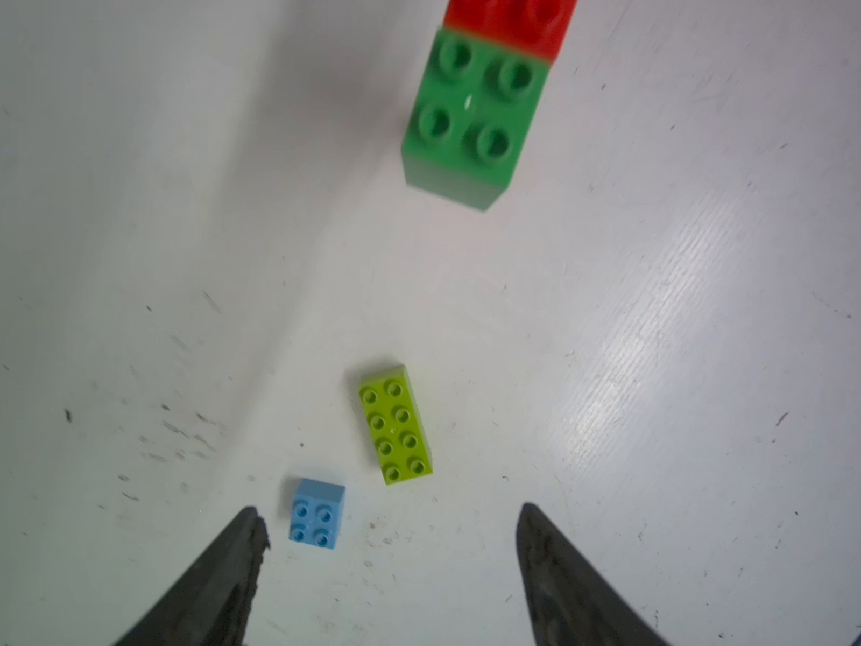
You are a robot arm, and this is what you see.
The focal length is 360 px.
If the only one of the green brick at column 481, row 86 and the small blue brick at column 316, row 517 left unmoved is the one nearest the lens, is the small blue brick at column 316, row 517 left unmoved? Return JSON.

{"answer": "no"}

Suppose the gripper grabbed at its current spot and missed the small blue brick at column 316, row 517; from the camera's view, was the miss to the left or right of the small blue brick at column 316, row 517? Return JSON.

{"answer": "right"}

Which side of the frame, right or left, would you cut away to lose the green brick at column 481, row 86 while keeping the small blue brick at column 316, row 517? Return JSON.

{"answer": "right"}

